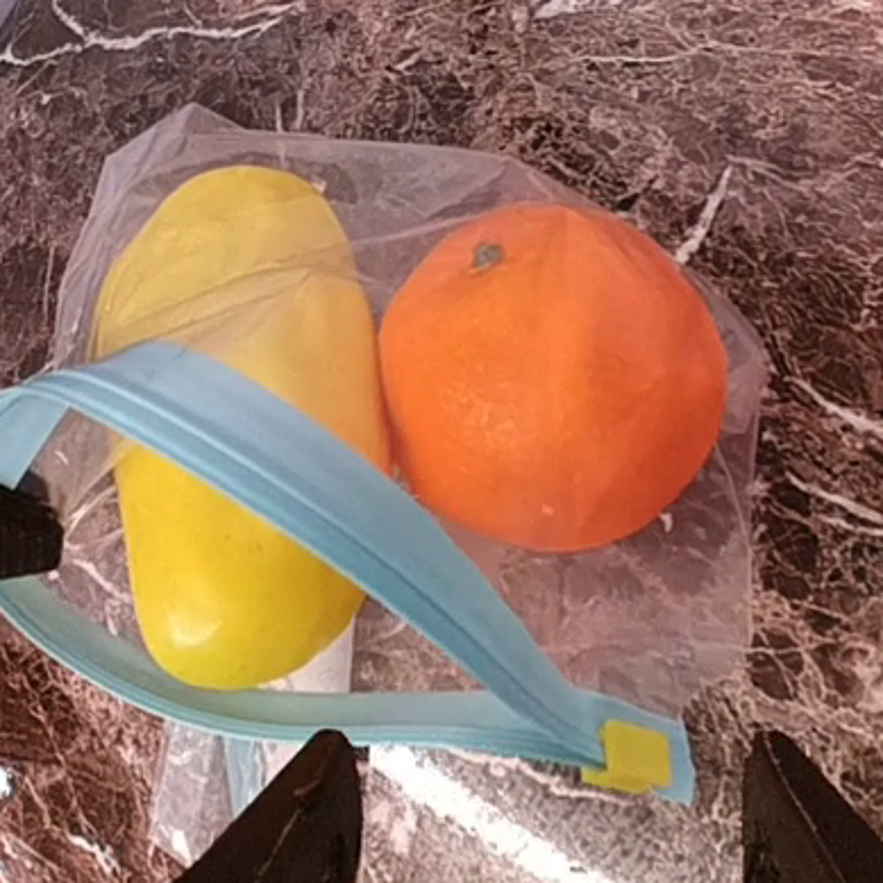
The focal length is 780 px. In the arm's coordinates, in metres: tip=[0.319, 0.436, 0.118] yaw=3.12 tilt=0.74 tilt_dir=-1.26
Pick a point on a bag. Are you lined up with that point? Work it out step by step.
Bag: at (582, 650)
Where the gripper would land if lowered vertically: (667, 673)
Gap right in the image ≈ -0.021 m
Gap up in the image ≈ 0.007 m
Image right, in the arm's axes = (cos(yaw), sin(yaw)) = (cos(3.12), sin(3.12)) = (-1.000, 0.022)
Image up, in the arm's axes = (-sin(yaw), cos(yaw)) = (-0.022, -1.000)
Move = gap right × image right + gap up × image up = -0.021 × (-1.000, 0.022) + 0.007 × (-0.022, -1.000) = (0.021, -0.007) m
Target = tip + move = (0.319, 0.436) + (0.021, -0.007) = (0.340, 0.429) m
Length of the move = √(0.021² + (-0.007)²) = 0.022 m
Lined up (within 0.02 m)? 0.022 ≥ 0.02, so no
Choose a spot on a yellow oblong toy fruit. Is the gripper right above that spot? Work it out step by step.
Yellow oblong toy fruit: at (239, 268)
Where the gripper would land if lowered vertically: (667, 673)
Gap right in the image ≈ -0.071 m
Gap up in the image ≈ 0.086 m
Image right, in the arm's axes = (cos(yaw), sin(yaw)) = (cos(3.12), sin(3.12)) = (-1.000, 0.022)
Image up, in the arm's axes = (-sin(yaw), cos(yaw)) = (-0.022, -1.000)
Move = gap right × image right + gap up × image up = -0.071 × (-1.000, 0.022) + 0.086 × (-0.022, -1.000) = (0.069, -0.088) m
Target = tip + move = (0.319, 0.436) + (0.069, -0.088) = (0.388, 0.348) m
Length of the move = √(0.069² + (-0.088)²) = 0.112 m
Lined up (within 0.02 m)? 0.112 ≥ 0.02, so no
